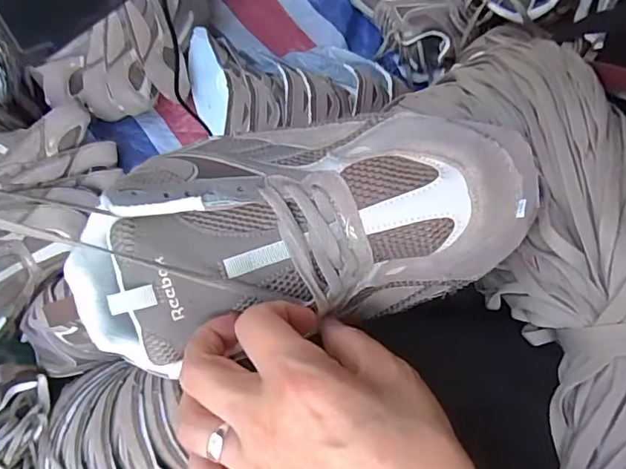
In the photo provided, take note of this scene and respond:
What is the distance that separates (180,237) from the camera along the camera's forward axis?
0.251 meters

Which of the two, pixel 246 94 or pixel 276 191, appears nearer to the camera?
pixel 276 191

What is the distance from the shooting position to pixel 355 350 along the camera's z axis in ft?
0.749

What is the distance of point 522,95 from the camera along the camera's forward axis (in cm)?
31.2

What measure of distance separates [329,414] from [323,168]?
0.136m

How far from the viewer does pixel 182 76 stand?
2.765 ft

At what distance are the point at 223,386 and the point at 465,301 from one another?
183 mm

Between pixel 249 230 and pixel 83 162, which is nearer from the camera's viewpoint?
pixel 249 230

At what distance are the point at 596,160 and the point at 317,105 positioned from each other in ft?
1.599

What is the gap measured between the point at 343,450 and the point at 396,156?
15.2 cm

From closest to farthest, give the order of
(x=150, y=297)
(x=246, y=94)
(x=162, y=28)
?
(x=150, y=297) < (x=246, y=94) < (x=162, y=28)

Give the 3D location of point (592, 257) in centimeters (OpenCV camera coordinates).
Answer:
(14.6, 1.2, 26.0)

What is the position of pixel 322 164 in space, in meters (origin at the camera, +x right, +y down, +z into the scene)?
(0.005, -0.040, 0.272)

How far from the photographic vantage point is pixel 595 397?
0.823 feet

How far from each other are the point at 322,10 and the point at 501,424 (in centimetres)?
86.0

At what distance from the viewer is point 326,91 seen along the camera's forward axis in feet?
2.330

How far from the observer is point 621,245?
25.0cm

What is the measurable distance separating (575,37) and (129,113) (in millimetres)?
687

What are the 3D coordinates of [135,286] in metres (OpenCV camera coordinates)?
(-0.091, 0.027, 0.243)

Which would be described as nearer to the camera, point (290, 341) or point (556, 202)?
point (290, 341)

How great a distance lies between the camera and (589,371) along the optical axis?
0.828 ft

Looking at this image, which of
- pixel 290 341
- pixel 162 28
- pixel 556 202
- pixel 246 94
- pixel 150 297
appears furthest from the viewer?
pixel 162 28

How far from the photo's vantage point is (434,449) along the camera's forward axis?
0.184 m
